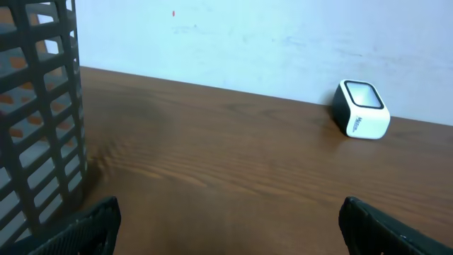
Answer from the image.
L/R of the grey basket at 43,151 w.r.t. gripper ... Left
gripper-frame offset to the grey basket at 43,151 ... Left 146 mm, then down 24 mm, then forward 83 mm
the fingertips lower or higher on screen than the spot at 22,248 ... Higher
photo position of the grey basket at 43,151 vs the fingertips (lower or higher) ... Higher
